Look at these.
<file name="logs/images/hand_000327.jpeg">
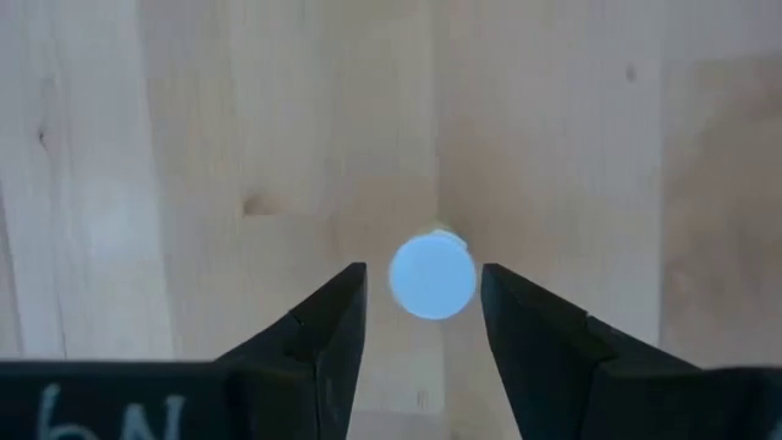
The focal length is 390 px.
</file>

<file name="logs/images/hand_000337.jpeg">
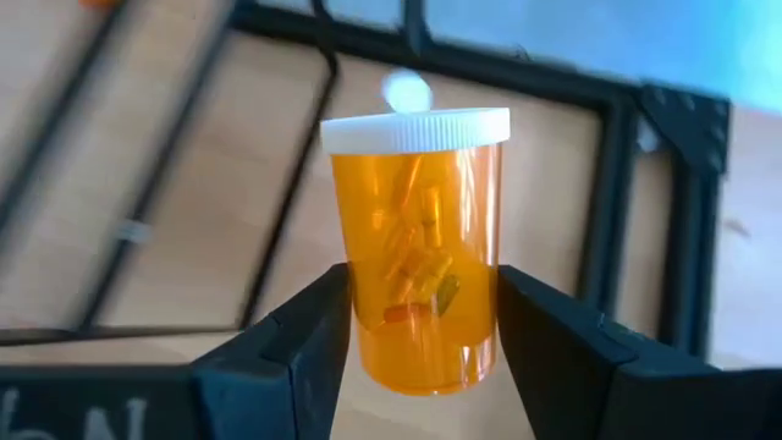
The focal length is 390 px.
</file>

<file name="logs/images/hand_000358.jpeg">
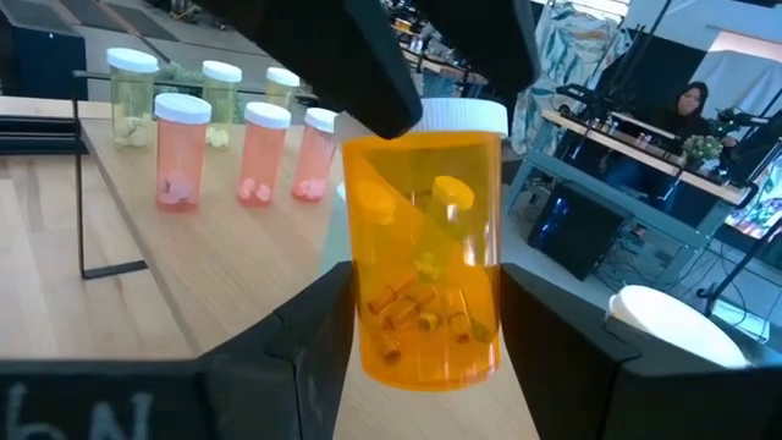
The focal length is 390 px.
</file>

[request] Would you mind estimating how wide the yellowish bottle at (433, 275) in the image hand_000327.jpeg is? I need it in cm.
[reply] Probably around 2.7 cm.
